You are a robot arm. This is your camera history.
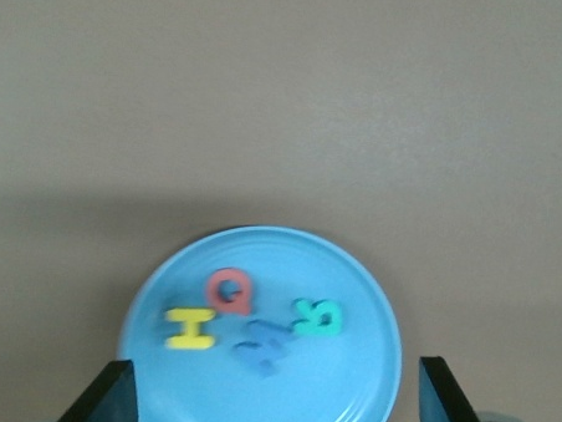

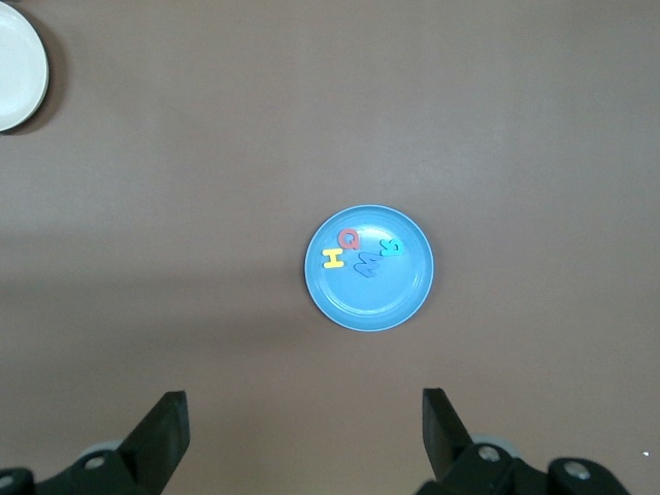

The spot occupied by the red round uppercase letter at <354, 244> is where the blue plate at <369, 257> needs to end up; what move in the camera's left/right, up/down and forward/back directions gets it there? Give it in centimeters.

left: 2.4cm, up: 1.9cm and back: 0.1cm

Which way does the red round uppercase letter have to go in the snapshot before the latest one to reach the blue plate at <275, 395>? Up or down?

down

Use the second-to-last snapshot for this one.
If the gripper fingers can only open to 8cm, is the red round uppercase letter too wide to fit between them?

no

